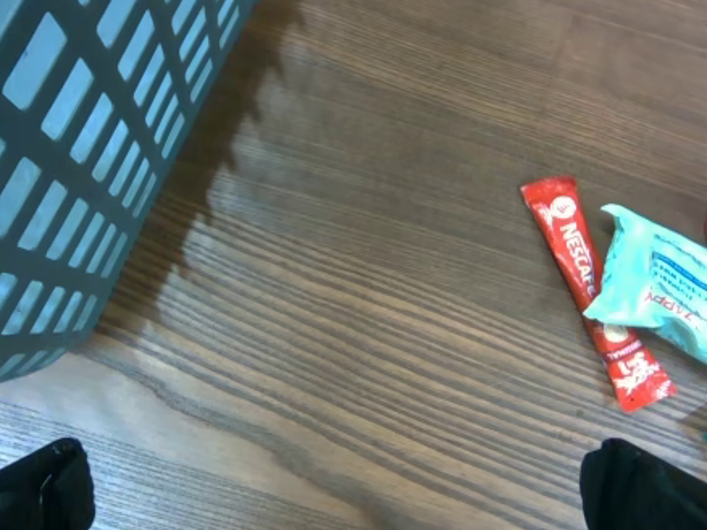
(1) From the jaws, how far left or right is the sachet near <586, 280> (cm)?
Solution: right by 15.1 cm
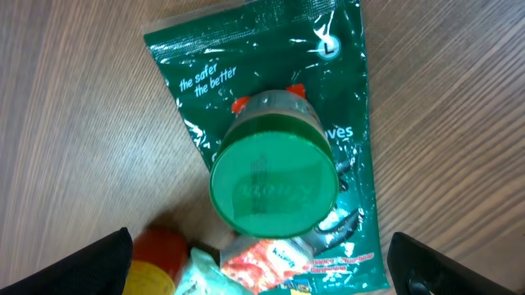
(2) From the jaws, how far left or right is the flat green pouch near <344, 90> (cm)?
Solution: right by 6.0 cm
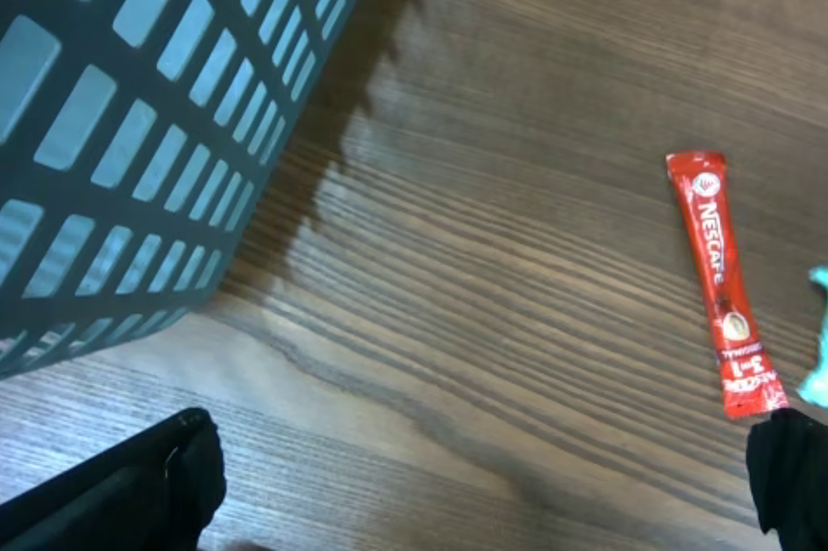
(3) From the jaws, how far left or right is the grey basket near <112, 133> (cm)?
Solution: left by 10.7 cm
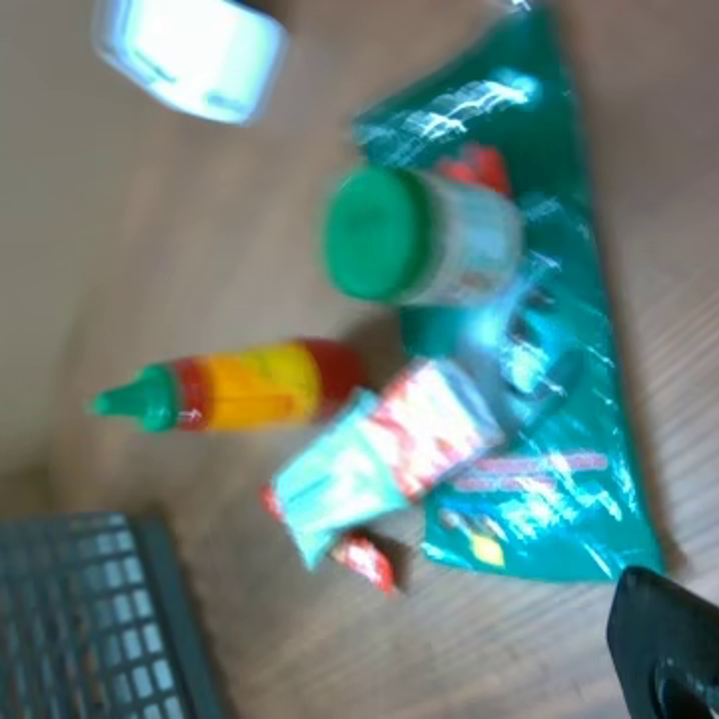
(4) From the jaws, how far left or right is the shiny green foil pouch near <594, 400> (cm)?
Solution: right by 13.9 cm
